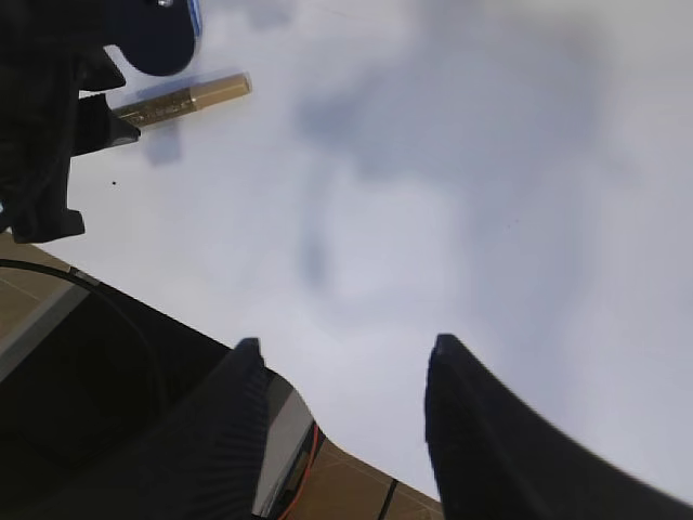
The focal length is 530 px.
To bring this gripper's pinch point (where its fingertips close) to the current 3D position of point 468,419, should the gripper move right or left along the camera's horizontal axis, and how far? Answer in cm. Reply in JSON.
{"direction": "right", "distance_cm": 2.1}

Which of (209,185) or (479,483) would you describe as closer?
(479,483)

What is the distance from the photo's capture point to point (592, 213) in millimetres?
309

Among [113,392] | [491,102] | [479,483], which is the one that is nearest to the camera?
[479,483]

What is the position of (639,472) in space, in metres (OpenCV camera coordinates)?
(0.175, 0.140, 0.321)

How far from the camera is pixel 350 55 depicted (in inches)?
12.18

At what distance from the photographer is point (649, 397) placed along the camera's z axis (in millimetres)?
317

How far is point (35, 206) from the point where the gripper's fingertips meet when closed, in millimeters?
151

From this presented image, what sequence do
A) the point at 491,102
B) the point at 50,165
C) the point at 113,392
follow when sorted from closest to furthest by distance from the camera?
1. the point at 50,165
2. the point at 491,102
3. the point at 113,392

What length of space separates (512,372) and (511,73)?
175mm

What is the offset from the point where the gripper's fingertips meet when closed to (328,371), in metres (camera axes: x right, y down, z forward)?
(-0.011, 0.056, 0.209)

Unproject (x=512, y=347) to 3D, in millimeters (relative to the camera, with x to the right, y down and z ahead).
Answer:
(99, 65, 320)

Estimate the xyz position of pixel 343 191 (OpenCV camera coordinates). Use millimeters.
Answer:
(-2, -29, 318)

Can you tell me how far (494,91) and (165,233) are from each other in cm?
21.4

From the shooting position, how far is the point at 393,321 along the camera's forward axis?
0.324 meters

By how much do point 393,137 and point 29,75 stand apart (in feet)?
0.614

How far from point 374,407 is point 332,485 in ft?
3.257

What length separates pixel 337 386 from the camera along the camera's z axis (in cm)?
33.0

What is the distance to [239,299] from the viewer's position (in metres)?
0.329

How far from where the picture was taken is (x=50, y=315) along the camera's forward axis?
0.645 metres

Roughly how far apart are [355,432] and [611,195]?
208 mm

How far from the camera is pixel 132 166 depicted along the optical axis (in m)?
0.326

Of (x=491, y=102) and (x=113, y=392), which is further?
(x=113, y=392)

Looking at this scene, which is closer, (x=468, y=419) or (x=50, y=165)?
(x=468, y=419)

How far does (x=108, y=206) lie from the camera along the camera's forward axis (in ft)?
1.081

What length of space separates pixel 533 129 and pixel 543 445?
260 mm

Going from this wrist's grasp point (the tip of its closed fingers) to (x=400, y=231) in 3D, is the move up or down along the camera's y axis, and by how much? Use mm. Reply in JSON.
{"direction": "up", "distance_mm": 30}
